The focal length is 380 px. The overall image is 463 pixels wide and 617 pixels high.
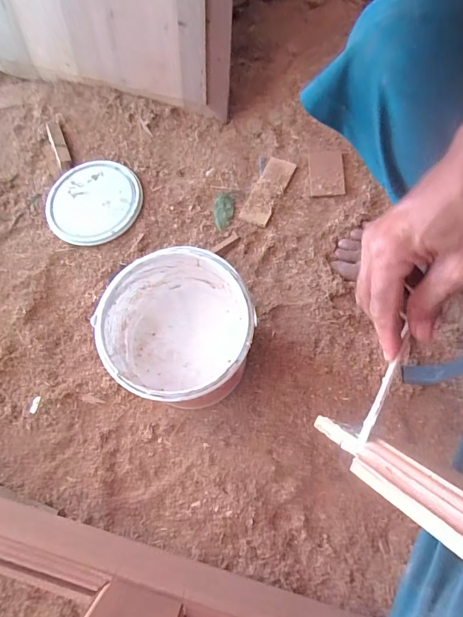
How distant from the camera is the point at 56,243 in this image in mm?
665

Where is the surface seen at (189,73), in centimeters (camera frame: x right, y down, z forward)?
(-7.3, -40.7, 66.1)

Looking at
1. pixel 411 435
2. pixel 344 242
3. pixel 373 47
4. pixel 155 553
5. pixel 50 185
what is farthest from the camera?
pixel 50 185

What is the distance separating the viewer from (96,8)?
0.61 m

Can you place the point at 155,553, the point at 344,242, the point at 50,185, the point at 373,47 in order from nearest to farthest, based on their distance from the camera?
the point at 373,47 → the point at 155,553 → the point at 344,242 → the point at 50,185

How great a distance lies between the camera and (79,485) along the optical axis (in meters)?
0.55

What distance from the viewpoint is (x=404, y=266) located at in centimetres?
26.5

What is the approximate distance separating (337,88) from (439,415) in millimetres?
463

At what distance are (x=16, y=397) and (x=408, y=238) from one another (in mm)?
585

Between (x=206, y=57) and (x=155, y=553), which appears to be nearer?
(x=155, y=553)

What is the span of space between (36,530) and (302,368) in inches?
16.05

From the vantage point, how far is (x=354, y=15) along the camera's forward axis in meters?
0.72

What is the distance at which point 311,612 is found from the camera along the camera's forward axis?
0.46 m

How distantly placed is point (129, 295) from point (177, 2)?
1.541ft

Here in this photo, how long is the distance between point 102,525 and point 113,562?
10.2 centimetres

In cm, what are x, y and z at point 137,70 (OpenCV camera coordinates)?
(-16.7, -42.3, 67.7)

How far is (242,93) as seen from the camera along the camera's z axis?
0.74m

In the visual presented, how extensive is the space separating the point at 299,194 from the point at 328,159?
8.4cm

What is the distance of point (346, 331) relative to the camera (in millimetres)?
605

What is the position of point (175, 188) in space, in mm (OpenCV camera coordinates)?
(-102, -220, 698)

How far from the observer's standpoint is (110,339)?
1.539ft

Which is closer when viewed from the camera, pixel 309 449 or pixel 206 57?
pixel 309 449

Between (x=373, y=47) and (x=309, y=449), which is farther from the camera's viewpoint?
(x=309, y=449)
